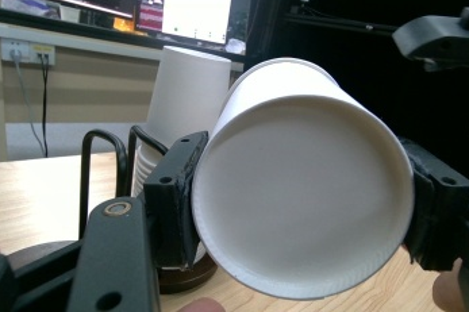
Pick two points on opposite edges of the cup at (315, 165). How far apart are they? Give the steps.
Real size ~ 5.7 cm
Endpoints: (224, 269), (366, 109)
Size in pixels = sqrt((366 - 224)**2 + (269 - 109)**2) = 214 px
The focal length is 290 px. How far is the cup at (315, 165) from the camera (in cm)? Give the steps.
Depth = focal length * real size / size in pixels = 290 * 5.7 / 214 = 7.7 cm
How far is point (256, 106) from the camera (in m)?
0.07
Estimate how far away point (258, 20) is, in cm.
144.9
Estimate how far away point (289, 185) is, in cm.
8.0
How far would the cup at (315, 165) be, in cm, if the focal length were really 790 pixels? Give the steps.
Depth = focal length * real size / size in pixels = 790 * 5.7 / 214 = 21.0 cm
